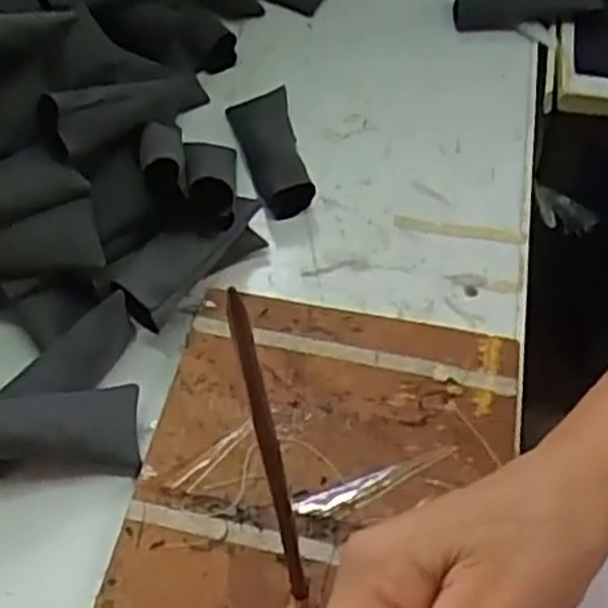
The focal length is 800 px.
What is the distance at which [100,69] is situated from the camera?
0.451 meters

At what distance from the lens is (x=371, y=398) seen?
1.378 ft

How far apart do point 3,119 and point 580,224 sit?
42.9cm

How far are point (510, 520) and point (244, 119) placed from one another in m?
0.367

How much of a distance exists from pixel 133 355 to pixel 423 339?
16.1 cm

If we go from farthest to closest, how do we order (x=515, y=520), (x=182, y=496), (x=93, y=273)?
(x=93, y=273), (x=182, y=496), (x=515, y=520)

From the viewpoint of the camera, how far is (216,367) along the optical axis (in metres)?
0.429

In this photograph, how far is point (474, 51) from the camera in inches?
22.76

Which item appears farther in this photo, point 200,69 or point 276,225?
point 200,69

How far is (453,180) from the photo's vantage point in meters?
0.519

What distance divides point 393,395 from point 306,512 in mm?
77

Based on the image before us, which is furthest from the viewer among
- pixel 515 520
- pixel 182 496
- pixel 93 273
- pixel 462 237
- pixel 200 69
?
pixel 200 69

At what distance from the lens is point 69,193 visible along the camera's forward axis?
1.429 feet

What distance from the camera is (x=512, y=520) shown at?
0.797 feet

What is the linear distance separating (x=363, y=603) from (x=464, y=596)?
0.030 m

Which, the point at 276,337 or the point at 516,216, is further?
the point at 516,216

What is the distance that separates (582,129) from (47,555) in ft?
1.463

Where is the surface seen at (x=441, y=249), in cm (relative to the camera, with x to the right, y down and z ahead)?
(8.3, -3.3, 48.8)

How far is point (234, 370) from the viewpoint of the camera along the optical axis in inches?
16.69

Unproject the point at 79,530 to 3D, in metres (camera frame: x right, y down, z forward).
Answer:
(-0.111, 0.111, 0.396)

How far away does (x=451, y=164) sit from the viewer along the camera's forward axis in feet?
1.727

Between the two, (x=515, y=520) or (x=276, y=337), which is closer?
(x=515, y=520)

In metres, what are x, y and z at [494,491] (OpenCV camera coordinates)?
(0.059, 0.058, 0.256)
